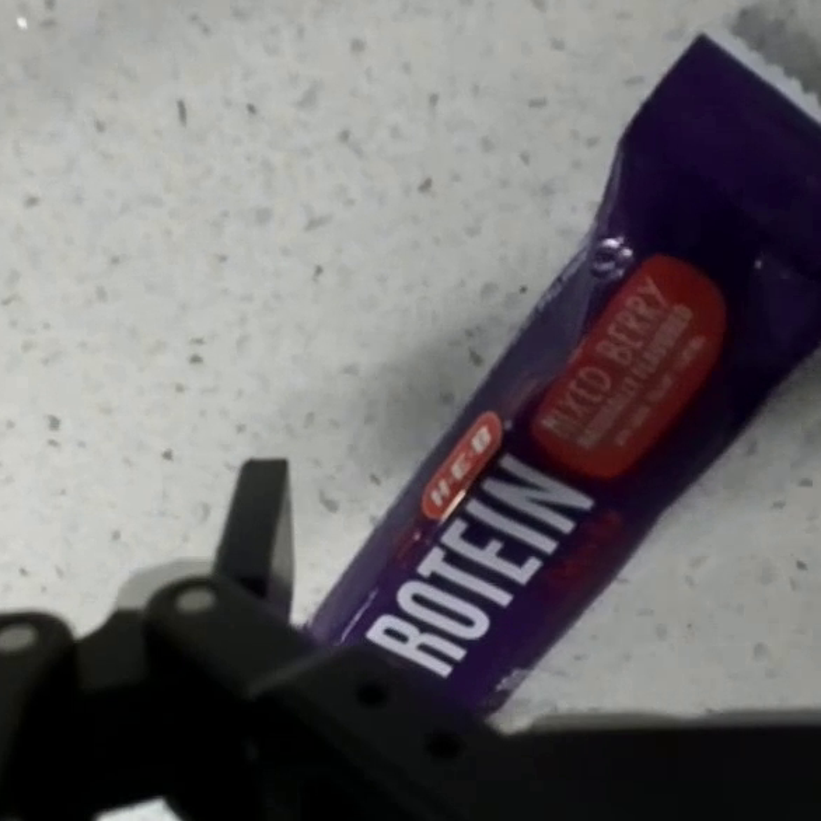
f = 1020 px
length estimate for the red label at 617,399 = 36mm
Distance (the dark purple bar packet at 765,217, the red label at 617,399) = 34mm
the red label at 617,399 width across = 19mm
